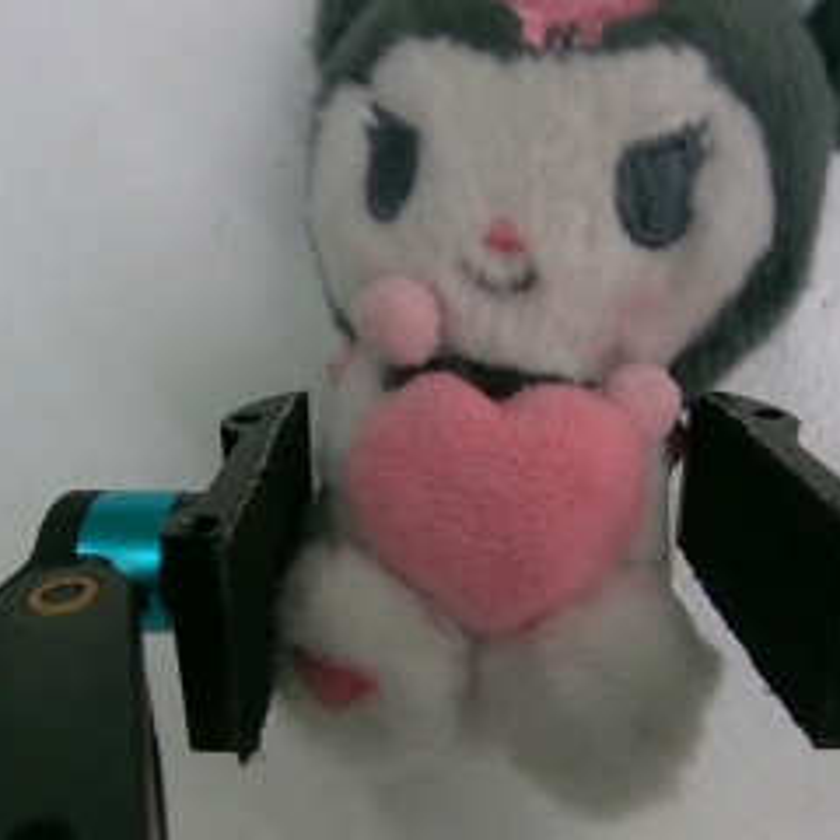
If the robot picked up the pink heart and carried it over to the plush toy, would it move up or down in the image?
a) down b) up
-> b)
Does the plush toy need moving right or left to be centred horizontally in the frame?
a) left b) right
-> a)
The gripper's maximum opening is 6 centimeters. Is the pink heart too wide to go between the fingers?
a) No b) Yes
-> a)
